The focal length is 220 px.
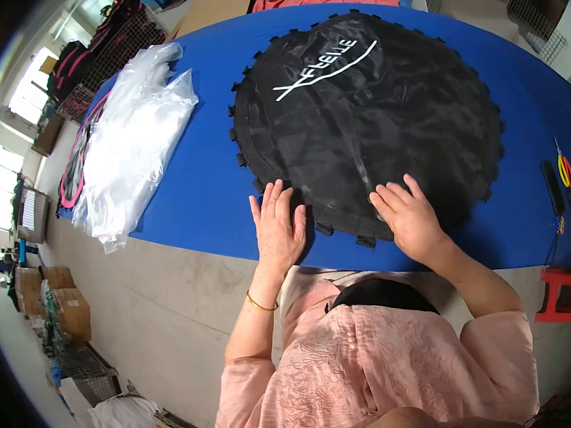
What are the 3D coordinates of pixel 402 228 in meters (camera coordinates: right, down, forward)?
(0.186, 0.023, 0.315)

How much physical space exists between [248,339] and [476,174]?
0.578 meters

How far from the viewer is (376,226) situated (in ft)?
1.285

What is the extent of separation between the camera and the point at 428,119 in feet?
1.252

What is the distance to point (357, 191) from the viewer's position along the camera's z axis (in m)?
0.416

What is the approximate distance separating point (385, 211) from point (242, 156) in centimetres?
32.7

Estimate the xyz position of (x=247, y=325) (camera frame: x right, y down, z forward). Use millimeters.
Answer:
(-74, 204, 365)

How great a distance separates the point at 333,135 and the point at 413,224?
0.257m

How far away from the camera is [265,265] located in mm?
388

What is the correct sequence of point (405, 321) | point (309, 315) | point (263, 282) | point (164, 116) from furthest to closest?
point (164, 116) → point (309, 315) → point (263, 282) → point (405, 321)

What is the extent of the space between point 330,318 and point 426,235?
20.5 centimetres

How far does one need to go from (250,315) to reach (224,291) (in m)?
1.020

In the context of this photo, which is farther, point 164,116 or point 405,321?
point 164,116

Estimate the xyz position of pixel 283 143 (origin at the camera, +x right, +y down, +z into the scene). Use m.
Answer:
(-0.006, -0.157, 0.471)

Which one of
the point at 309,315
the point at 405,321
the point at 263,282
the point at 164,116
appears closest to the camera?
the point at 405,321

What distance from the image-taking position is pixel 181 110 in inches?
21.59

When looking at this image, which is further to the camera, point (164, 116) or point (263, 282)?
point (164, 116)

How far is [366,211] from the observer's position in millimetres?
404

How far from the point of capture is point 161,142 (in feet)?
1.794

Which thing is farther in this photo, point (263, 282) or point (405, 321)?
point (263, 282)

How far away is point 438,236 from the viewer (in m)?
0.283

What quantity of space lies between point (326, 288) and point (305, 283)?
5.5 centimetres

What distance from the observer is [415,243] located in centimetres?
30.2
